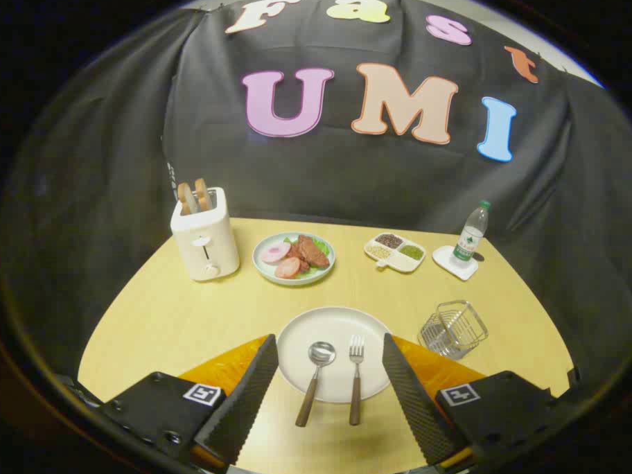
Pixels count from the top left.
**Question:** The spot at pixel [168, 156] — depth, in millimetres?
**Answer:** roughly 738 millimeters

**Question:** Depth estimate for the spot at pixel [157, 343], please. Give it in millimetres.
**Answer:** roughly 320 millimeters

**Question:** How far are the spot at pixel [157, 343] and the spot at pixel [468, 208] from each other, in millimetres?
**Answer:** roughly 1116 millimeters

**Question:** Which lies at a shorter distance from the camera: the spot at pixel [296, 235] or the spot at pixel [468, 208]?
**Answer:** the spot at pixel [296, 235]

**Question:** Give an estimate of the distance between the spot at pixel [168, 156] and the spot at pixel [195, 247]. Give it in millimetres.
**Answer:** roughly 624 millimeters

**Question:** Find the distance between the spot at pixel [428, 229] and the camera. Give it in millimetres.
**Answer:** roughly 856 millimeters

**Question:** Distance between the spot at pixel [296, 235] and the spot at pixel [240, 166] please
Give it in millimetres.
**Answer:** roughly 395 millimeters

